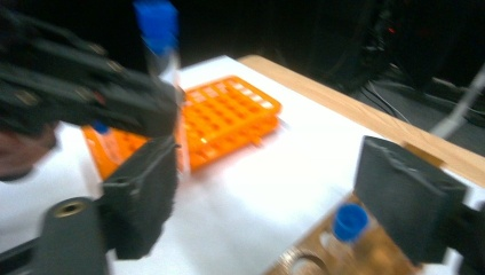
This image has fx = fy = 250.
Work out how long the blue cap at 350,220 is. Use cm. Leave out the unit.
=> 2.1
